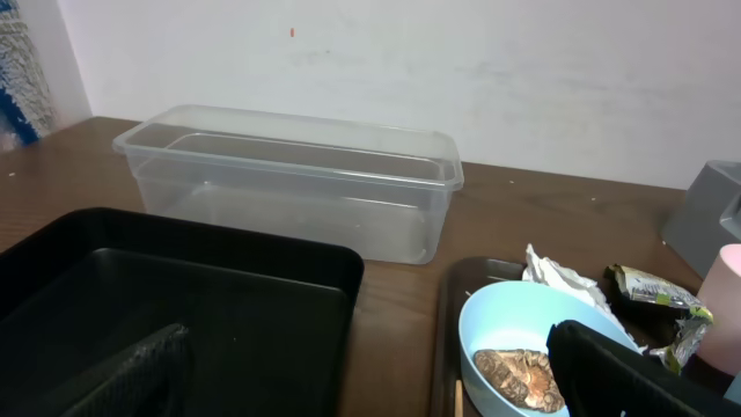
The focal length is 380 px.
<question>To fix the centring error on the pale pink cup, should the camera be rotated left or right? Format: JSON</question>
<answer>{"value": "right"}</answer>
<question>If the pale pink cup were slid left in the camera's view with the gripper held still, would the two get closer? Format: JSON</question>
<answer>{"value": "yes"}</answer>
